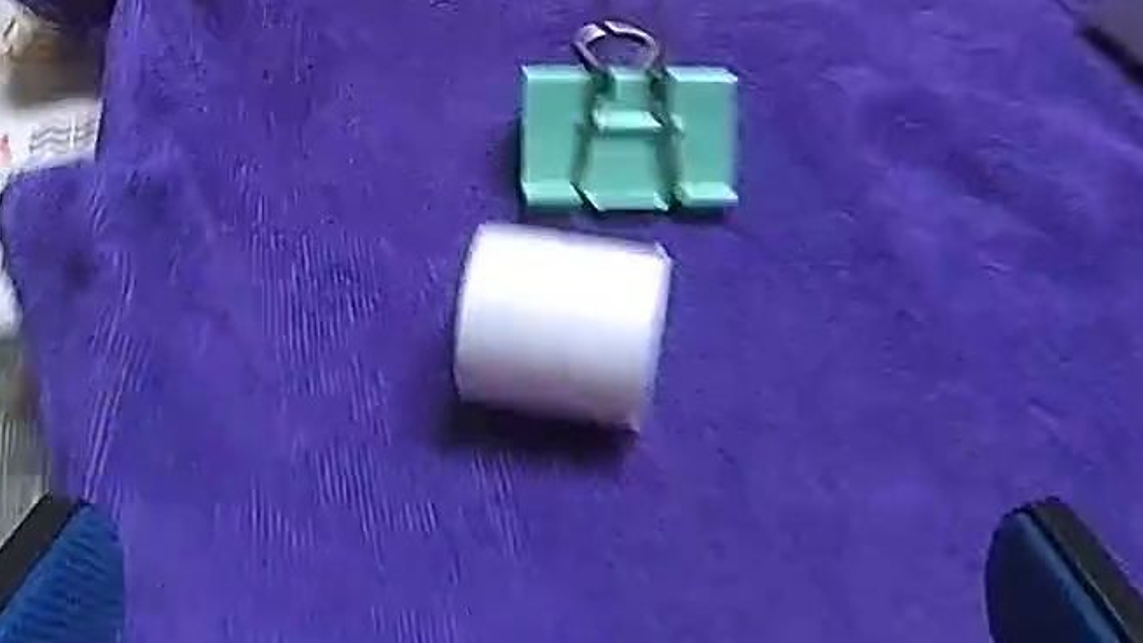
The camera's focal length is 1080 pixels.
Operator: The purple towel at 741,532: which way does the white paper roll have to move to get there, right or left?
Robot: right
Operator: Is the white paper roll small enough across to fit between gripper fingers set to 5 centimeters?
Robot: yes
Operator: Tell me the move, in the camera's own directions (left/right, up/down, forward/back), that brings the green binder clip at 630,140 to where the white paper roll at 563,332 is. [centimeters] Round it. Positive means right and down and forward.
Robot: (-1, 3, -4)
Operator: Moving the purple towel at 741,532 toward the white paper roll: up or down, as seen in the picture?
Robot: up
